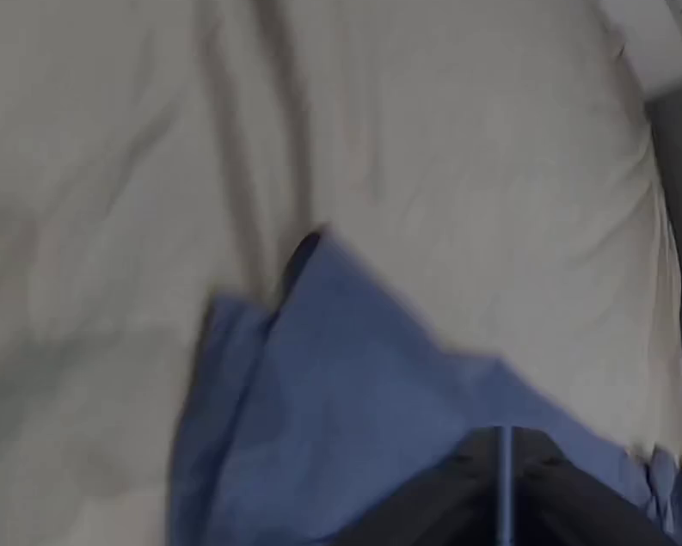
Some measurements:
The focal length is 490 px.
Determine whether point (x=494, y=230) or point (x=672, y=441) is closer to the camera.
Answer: point (x=494, y=230)
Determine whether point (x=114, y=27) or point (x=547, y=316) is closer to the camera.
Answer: point (x=114, y=27)
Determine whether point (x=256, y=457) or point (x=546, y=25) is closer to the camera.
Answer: point (x=256, y=457)
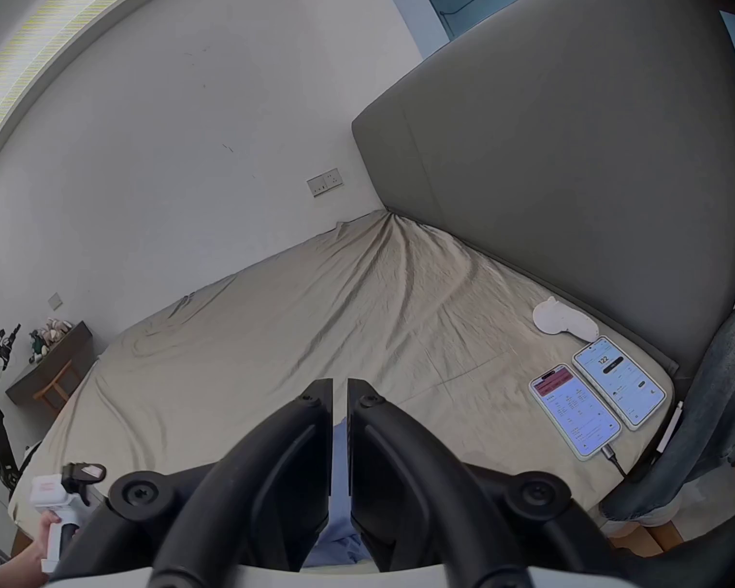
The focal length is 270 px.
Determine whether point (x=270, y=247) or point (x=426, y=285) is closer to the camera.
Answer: point (x=426, y=285)
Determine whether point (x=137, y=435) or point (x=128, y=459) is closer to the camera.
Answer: point (x=128, y=459)
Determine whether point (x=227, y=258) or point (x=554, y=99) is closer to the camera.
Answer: point (x=554, y=99)
